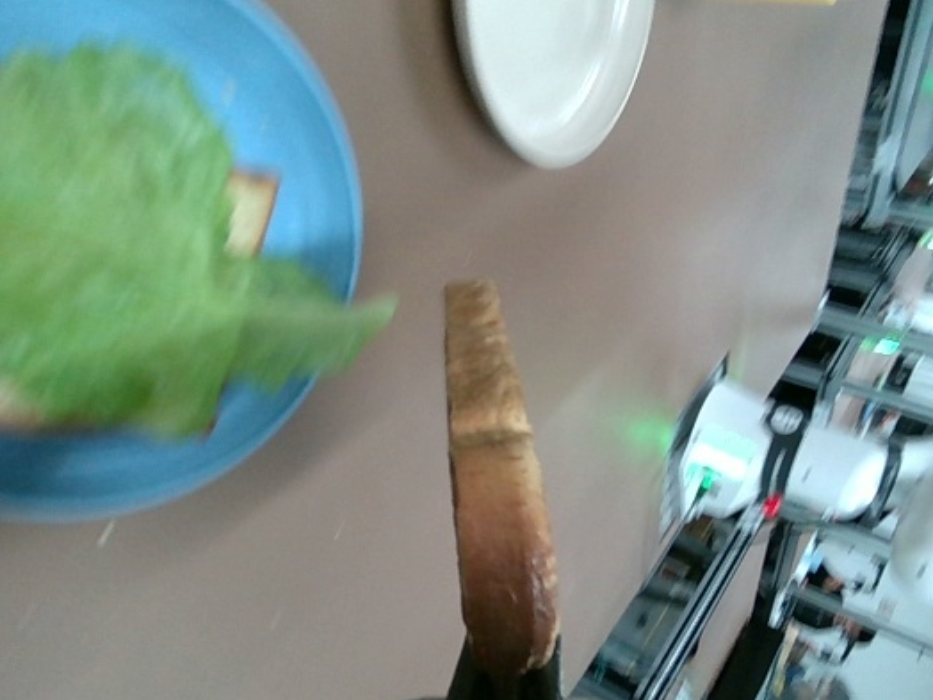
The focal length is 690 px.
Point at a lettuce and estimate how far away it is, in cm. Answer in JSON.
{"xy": [118, 312], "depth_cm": 22.0}
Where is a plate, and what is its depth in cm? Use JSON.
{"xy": [260, 88], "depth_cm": 28.0}
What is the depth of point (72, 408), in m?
0.234
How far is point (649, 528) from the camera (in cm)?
97.9
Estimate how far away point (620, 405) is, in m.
0.740
